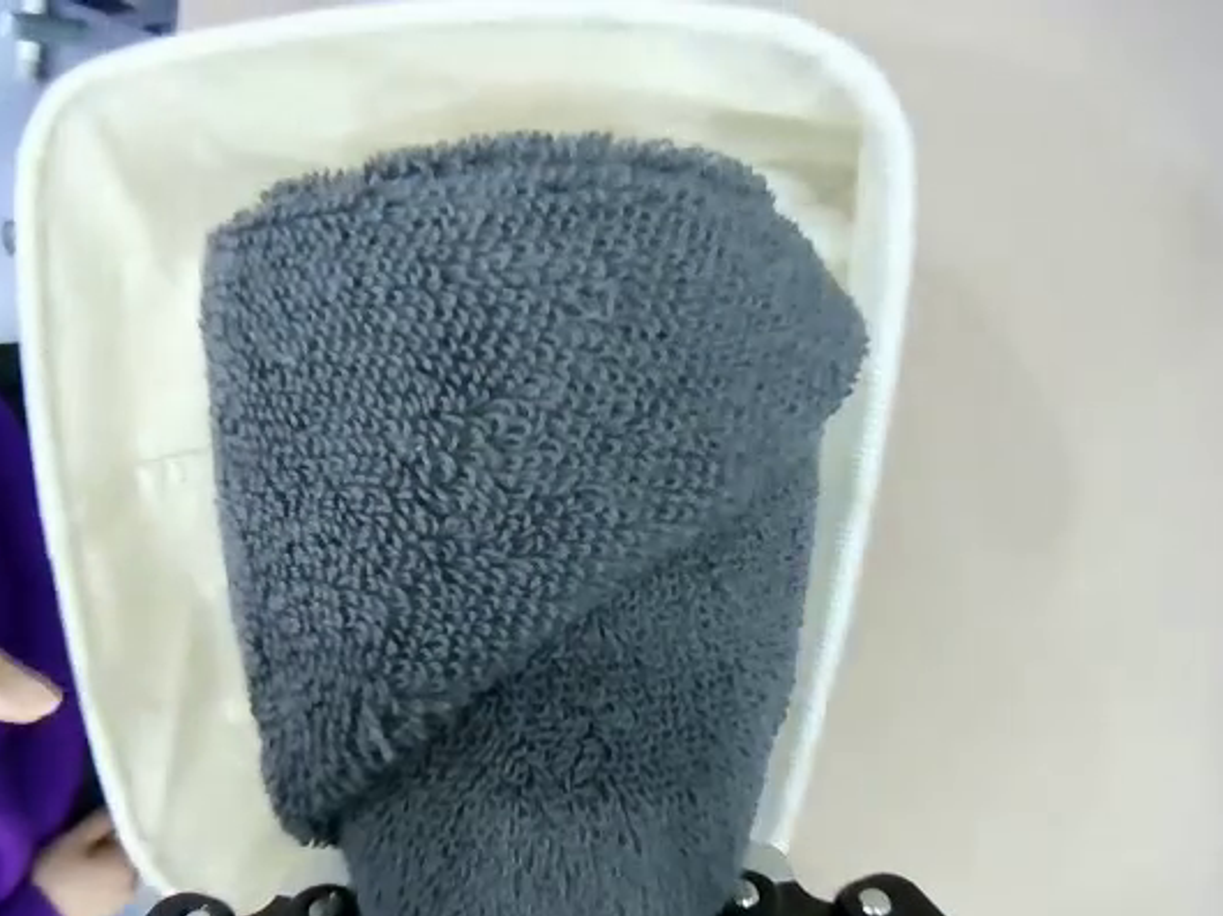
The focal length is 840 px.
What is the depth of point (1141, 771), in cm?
25.8
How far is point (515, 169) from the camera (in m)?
0.08
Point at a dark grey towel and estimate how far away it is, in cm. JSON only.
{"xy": [527, 374], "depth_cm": 8.1}
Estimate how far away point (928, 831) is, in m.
0.30
